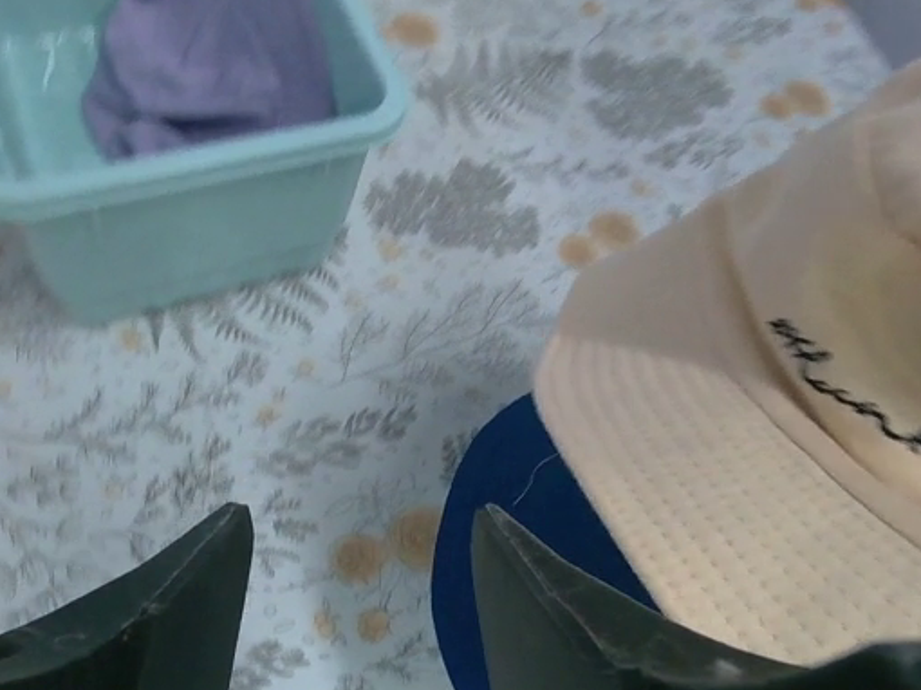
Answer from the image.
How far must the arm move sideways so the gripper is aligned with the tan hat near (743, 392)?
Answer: Maybe 0.114 m to the right.
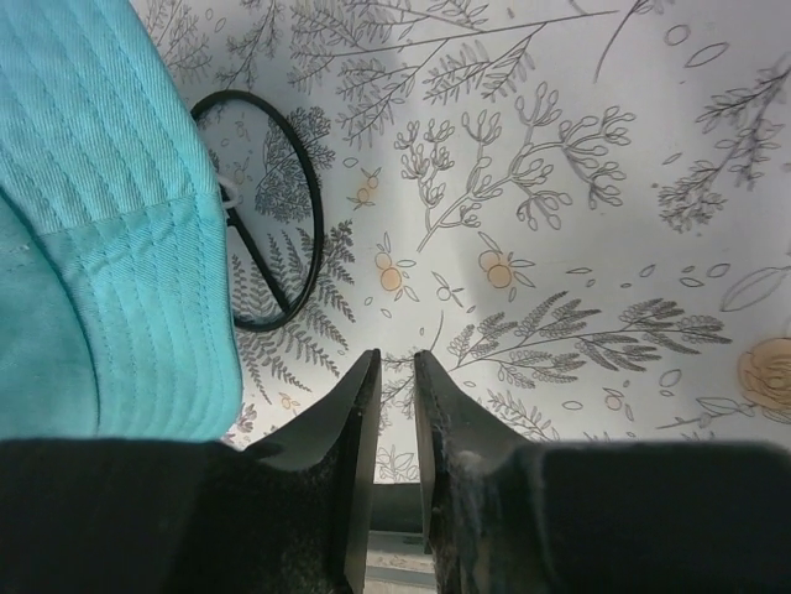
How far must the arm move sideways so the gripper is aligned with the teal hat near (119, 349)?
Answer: Maybe 0.094 m to the left.
